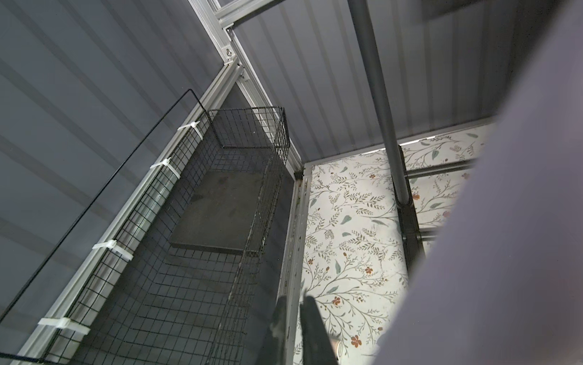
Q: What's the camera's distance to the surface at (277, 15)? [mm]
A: 532 mm
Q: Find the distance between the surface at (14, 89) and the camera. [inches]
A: 9.5 in
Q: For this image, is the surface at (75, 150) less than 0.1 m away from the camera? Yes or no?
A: no
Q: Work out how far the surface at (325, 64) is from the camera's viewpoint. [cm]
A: 59.8 cm
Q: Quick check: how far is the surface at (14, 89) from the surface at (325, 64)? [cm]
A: 54.6 cm
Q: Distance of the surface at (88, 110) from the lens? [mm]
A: 297 mm
